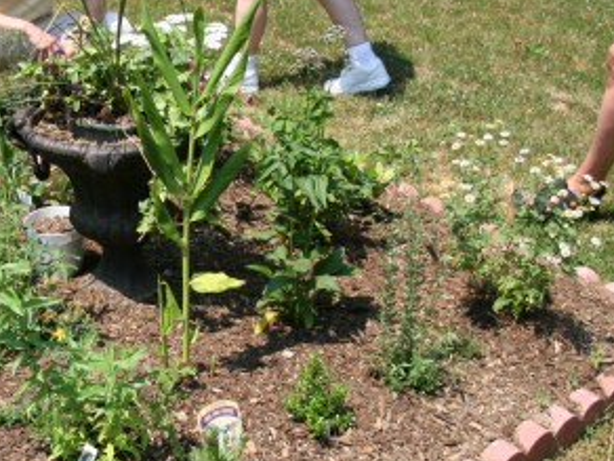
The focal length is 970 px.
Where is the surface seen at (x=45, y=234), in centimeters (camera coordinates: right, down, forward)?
(-99, 1, 361)

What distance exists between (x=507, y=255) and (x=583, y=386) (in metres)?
0.53

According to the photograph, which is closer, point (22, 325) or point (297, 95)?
point (22, 325)

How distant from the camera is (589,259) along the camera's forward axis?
4337mm

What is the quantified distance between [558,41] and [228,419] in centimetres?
478

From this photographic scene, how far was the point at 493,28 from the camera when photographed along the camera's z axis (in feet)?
23.1

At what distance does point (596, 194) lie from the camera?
187 inches

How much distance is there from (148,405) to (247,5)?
125 inches

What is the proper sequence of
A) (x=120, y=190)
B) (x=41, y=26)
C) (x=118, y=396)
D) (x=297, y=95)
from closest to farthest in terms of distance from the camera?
(x=118, y=396)
(x=120, y=190)
(x=41, y=26)
(x=297, y=95)

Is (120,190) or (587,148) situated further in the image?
(587,148)

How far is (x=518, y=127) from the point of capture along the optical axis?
5.54 m

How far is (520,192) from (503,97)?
1.44 m

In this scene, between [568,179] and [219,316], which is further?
[568,179]

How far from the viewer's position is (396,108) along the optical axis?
18.5ft

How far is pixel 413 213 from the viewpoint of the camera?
13.4ft

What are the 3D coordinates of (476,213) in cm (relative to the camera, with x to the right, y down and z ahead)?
(60, -5, 367)

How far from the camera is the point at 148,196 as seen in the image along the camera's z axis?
3461mm

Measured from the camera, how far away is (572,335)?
12.0 ft

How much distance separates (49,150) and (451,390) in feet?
5.12

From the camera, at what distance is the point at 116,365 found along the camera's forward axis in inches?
104

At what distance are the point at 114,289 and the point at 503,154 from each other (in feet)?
8.00

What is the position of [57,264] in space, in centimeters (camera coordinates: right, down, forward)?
(-86, 11, 330)

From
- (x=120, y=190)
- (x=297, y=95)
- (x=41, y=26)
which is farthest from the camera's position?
(x=297, y=95)
